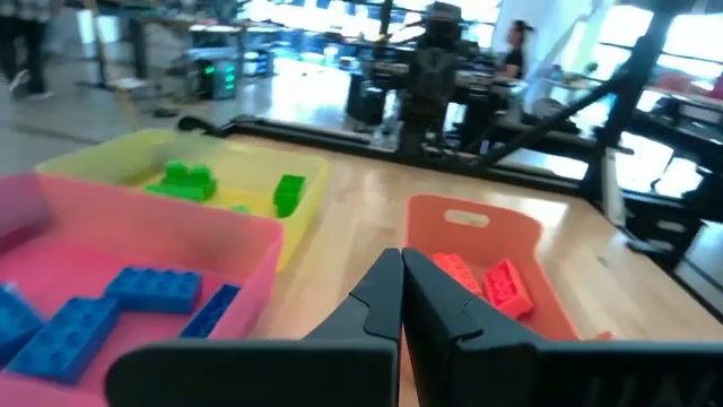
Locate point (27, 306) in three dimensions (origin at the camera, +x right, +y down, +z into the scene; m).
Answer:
(-0.227, 0.067, 0.244)

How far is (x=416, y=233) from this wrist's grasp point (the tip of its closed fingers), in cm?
30.0

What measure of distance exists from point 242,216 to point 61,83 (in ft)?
17.14

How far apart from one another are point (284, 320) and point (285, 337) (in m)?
0.02

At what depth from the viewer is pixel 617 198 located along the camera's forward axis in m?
0.66

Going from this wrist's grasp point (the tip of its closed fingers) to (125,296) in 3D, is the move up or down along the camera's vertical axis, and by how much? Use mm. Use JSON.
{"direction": "down", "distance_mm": 50}

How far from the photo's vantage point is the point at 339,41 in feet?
16.78

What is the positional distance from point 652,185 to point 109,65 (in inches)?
221.96

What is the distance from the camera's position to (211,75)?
4.63 metres

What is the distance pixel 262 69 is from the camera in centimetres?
528.7

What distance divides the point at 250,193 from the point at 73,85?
496.5 cm

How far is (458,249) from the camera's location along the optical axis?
1.355ft

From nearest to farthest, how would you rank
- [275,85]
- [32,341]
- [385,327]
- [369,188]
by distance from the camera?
[385,327] < [32,341] < [369,188] < [275,85]

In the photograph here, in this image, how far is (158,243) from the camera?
34.0cm

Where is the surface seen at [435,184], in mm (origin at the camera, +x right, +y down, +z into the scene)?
(128, -40, 659)

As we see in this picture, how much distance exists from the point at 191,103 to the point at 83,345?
4.67 m

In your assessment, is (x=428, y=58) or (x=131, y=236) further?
(x=428, y=58)

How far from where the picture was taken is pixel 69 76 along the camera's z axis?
432.2cm

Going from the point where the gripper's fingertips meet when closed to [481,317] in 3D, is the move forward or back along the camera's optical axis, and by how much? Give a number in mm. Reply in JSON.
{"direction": "back", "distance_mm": 44}

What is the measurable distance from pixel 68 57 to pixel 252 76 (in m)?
2.22

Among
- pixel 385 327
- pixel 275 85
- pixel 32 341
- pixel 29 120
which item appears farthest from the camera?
pixel 275 85

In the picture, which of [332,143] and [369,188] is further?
[332,143]

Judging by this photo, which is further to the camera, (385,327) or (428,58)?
(428,58)

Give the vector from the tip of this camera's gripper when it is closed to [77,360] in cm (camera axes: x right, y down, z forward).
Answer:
(-18.7, 7.5, 11.3)

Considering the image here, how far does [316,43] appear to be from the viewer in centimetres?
517.5

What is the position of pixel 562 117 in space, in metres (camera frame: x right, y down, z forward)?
(0.364, -0.166, 0.670)

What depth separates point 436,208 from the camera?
0.40m
